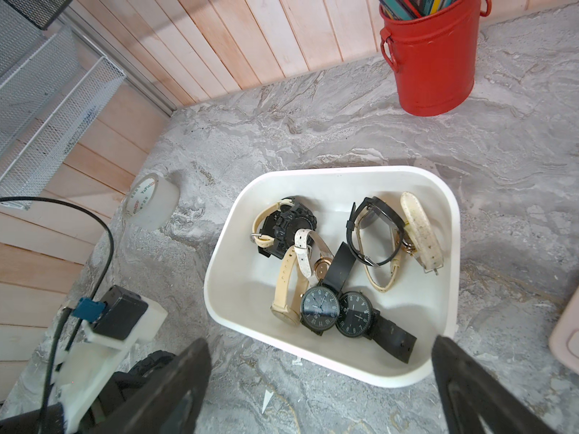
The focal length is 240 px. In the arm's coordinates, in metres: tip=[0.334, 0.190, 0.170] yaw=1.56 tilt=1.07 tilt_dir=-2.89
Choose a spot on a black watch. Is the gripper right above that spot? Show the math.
Black watch: pixel (361, 320)
Where the gripper would land: (398, 363)
Error right in the image ≈ -0.030 m
Error up in the image ≈ 0.035 m
Image right, in the arm's axes = (cos(yaw), sin(yaw)) = (cos(1.56), sin(1.56)) = (0.011, 1.000)
Image up, in the arm's axes = (-sin(yaw), cos(yaw)) = (-1.000, 0.011)
Move = error right · image right + error up · image up = -0.030 · (0.011, 1.000) + 0.035 · (-1.000, 0.011) = (-0.035, -0.030) m
New position = tip + move = (0.334, 0.190) + (-0.035, -0.030) = (0.299, 0.160) m
Length of the move = √((-0.035)² + (-0.030)²) = 0.046 m
Lined up (within 0.02 m)? 0.046 ≥ 0.02, so no
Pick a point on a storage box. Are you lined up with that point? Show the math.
Storage box: pixel (419, 303)
Where the gripper would land: (398, 363)
Error right in the image ≈ 0.025 m
Error up in the image ≈ 0.046 m
Image right, in the arm's axes = (cos(yaw), sin(yaw)) = (cos(1.56), sin(1.56)) = (0.011, 1.000)
Image up, in the arm's axes = (-sin(yaw), cos(yaw)) = (-1.000, 0.011)
Move = error right · image right + error up · image up = 0.025 · (0.011, 1.000) + 0.046 · (-1.000, 0.011) = (-0.046, 0.026) m
New position = tip + move = (0.334, 0.190) + (-0.046, 0.026) = (0.288, 0.216) m
Length of the move = √((-0.046)² + 0.026²) = 0.053 m
Lined up (within 0.02 m)? 0.053 ≥ 0.02, so no
